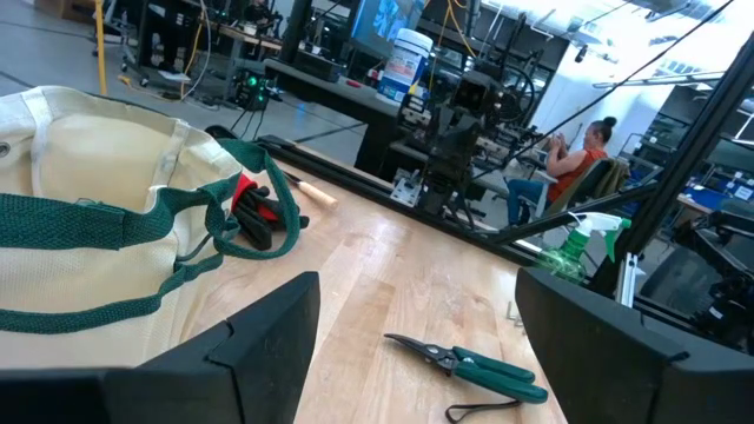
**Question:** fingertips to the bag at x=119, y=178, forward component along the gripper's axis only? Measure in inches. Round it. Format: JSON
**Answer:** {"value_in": 7}

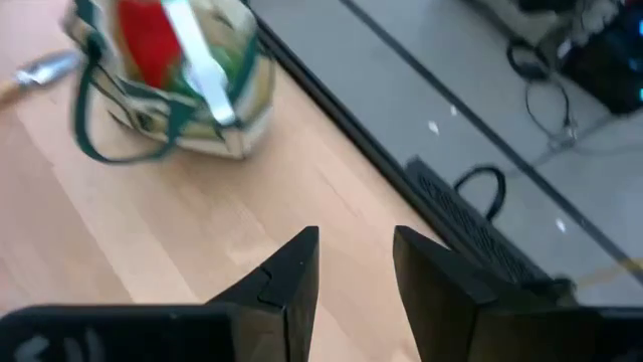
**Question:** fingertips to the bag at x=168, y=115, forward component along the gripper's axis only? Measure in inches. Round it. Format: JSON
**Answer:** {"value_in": 7}

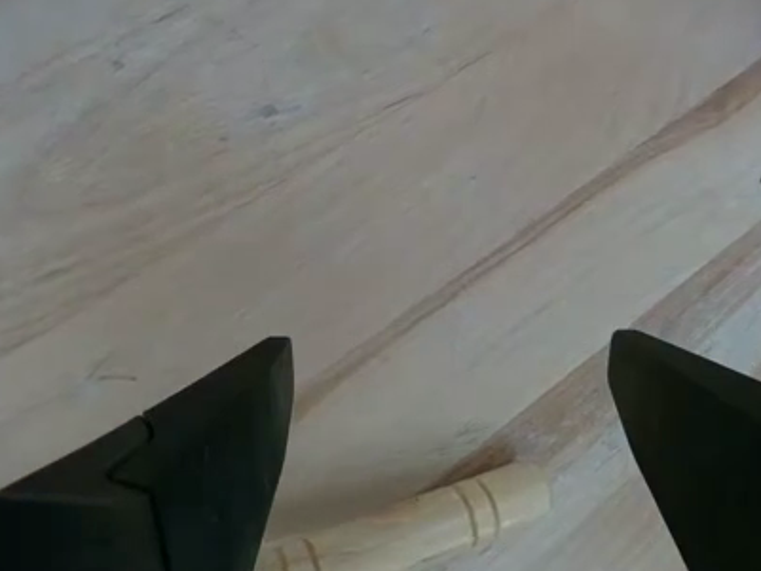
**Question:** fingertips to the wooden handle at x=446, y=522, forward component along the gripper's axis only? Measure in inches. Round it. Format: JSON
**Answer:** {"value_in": 1}

